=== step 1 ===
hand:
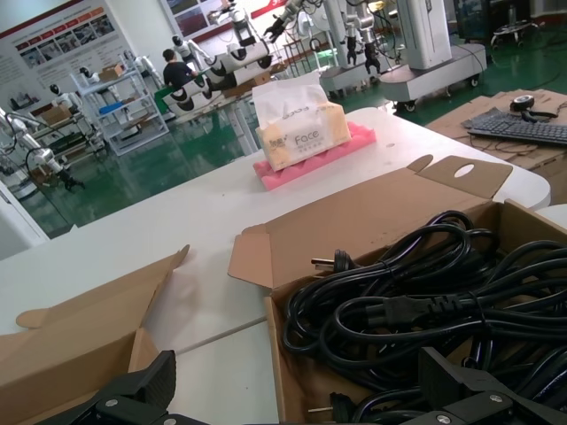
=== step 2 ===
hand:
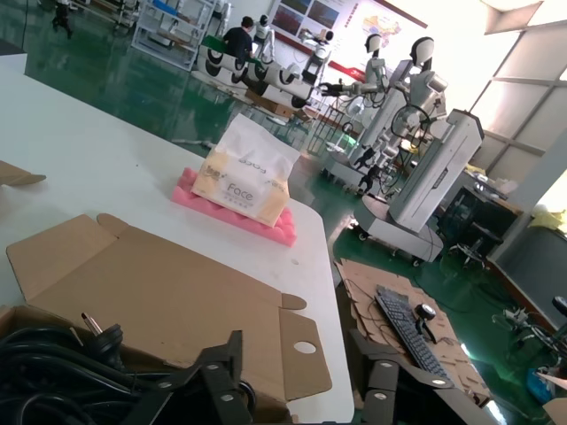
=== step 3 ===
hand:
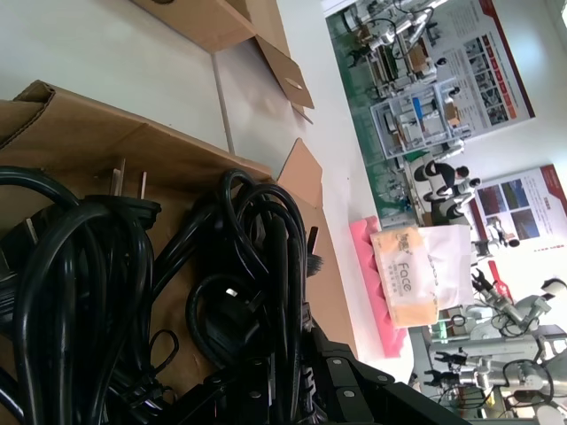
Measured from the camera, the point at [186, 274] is 218 mm away.
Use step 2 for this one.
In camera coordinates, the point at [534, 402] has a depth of 1637 mm.
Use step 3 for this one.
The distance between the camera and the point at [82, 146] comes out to 152 mm.
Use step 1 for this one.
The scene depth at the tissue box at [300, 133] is 625 mm.
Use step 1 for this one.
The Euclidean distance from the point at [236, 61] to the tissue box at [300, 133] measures 1386 mm.
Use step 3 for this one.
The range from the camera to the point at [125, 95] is 228 mm.
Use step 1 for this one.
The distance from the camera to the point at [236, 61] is 1814 mm.
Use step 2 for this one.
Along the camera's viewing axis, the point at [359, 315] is 1221 mm out.
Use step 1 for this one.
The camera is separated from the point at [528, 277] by 256 mm.
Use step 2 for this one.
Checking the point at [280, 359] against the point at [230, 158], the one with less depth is the point at [280, 359].
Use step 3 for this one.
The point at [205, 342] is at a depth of 182 mm.
